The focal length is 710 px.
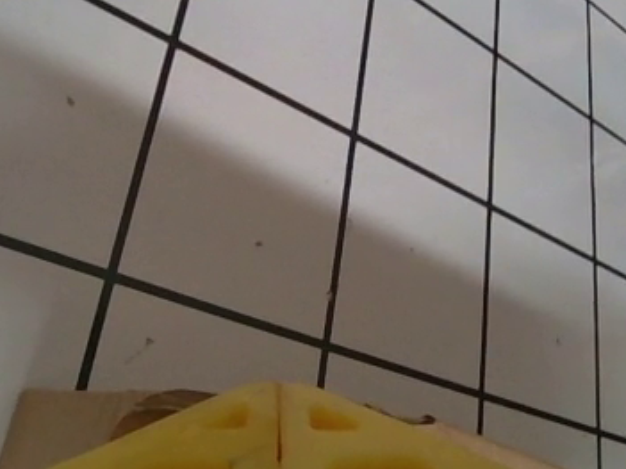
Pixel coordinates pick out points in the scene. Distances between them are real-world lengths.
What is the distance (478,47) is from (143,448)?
1.256 feet

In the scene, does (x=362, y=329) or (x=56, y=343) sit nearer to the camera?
(x=56, y=343)

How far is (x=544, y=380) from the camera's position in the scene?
1.290 ft

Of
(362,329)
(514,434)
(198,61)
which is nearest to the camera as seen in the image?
(198,61)

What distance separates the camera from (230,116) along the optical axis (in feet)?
0.96

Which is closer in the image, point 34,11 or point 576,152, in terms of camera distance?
point 34,11

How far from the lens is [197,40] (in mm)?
288

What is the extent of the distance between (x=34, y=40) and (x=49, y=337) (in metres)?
0.10

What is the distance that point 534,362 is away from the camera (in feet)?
1.28

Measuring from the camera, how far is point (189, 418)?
0.268 ft

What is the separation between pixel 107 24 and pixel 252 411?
0.716 ft

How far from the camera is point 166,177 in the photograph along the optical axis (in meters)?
0.27

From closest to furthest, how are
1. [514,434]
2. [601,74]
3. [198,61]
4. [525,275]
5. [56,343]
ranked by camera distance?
[56,343]
[198,61]
[514,434]
[525,275]
[601,74]

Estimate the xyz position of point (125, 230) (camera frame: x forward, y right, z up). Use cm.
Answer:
(25.4, -6.8, 0.1)

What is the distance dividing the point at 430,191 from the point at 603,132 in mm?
190

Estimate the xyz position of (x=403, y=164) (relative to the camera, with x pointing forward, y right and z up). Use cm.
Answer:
(35.4, 4.5, 3.5)

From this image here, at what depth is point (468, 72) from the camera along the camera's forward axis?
403 millimetres

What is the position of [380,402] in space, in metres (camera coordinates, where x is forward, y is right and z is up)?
(0.317, 0.029, -0.072)

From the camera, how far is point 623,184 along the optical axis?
0.49 metres

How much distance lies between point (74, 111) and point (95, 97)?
0.01m

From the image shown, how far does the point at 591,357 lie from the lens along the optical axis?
1.395 feet

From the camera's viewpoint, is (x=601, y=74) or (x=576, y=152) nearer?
(x=576, y=152)

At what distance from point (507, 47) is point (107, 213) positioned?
28.7 centimetres
